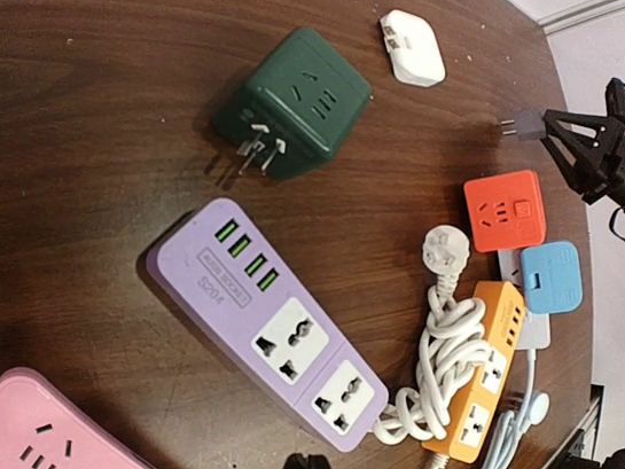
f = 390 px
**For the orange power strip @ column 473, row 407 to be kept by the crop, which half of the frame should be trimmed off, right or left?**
left

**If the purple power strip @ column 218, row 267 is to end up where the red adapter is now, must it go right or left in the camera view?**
right

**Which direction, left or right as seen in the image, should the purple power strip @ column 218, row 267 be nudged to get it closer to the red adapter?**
right

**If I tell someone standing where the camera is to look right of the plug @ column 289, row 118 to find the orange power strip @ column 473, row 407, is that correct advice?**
yes

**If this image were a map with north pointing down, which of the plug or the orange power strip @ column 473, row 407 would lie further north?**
the orange power strip

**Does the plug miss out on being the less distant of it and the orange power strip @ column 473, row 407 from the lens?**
no

